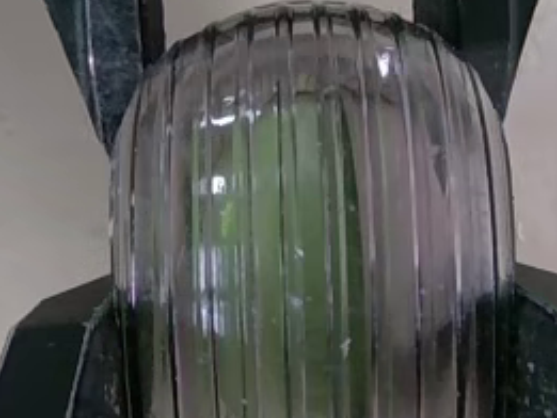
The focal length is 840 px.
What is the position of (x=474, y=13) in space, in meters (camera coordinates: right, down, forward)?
(0.024, -0.024, 0.107)

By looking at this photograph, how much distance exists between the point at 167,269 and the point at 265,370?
14 millimetres

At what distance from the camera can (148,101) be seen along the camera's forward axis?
0.093 meters

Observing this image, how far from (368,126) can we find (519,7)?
1.42 inches

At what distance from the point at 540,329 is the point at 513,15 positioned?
44mm

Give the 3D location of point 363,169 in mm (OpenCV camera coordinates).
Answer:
(8, -4, 81)

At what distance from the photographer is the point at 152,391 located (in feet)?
0.280

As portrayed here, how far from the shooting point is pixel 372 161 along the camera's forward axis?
3.21 inches

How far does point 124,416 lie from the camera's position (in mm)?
88

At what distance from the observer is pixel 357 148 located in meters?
0.082

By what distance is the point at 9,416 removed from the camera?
0.068 meters

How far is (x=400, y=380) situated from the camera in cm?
7.9

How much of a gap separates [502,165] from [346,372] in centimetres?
2.9

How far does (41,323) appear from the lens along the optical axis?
0.080 metres

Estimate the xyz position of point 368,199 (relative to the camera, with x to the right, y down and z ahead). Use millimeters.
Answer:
(8, -1, 80)

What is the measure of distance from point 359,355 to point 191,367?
0.055ft

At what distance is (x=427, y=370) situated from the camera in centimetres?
8.2
